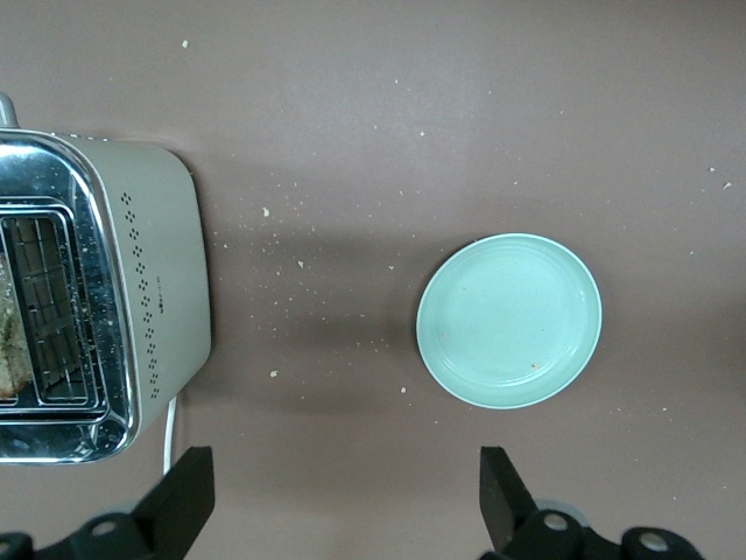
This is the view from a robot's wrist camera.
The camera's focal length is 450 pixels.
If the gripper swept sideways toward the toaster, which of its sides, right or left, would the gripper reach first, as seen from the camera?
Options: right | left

right

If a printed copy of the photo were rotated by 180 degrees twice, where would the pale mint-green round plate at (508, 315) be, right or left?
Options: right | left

right

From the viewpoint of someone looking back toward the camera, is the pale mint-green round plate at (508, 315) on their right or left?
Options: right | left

left

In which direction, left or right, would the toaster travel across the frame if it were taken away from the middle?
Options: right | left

left

